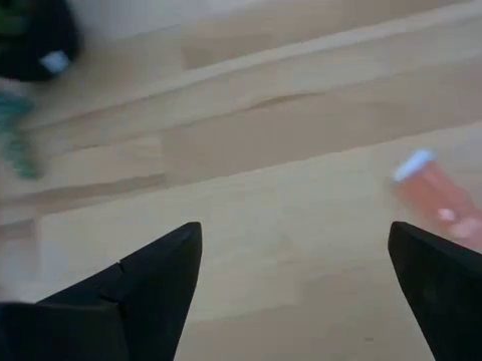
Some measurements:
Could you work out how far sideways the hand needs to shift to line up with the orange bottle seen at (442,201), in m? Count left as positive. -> -0.106
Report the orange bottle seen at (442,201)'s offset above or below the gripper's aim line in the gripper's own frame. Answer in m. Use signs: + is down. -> 0.027
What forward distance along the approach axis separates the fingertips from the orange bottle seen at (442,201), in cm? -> 9.8
